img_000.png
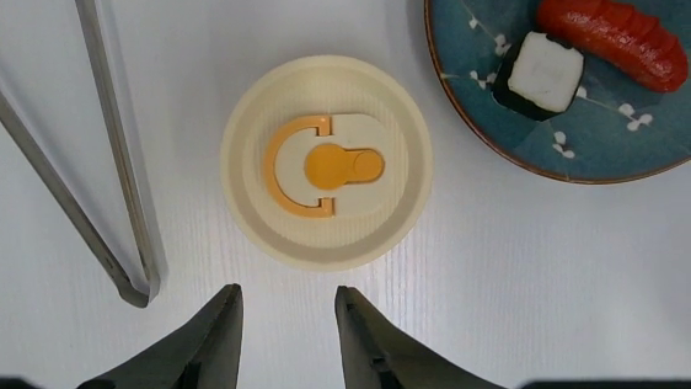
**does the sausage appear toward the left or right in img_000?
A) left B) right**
B

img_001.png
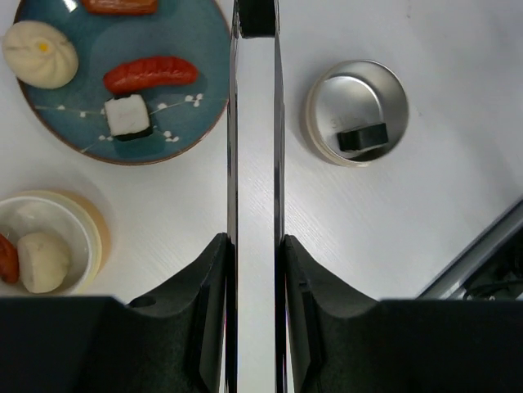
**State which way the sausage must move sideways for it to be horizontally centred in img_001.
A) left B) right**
B

